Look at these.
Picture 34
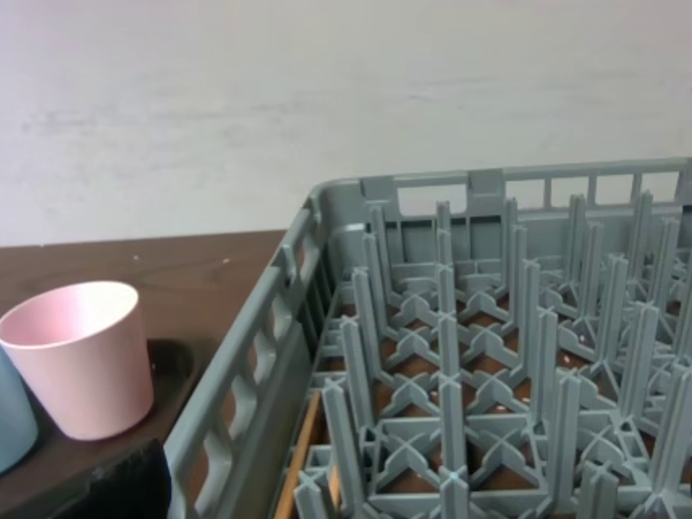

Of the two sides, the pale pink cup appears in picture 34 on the left.
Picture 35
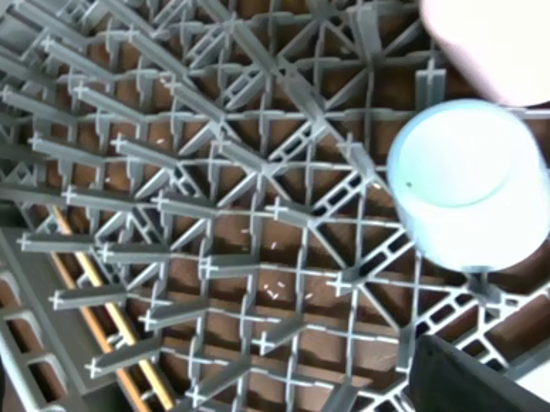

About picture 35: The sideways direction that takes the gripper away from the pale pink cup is left.
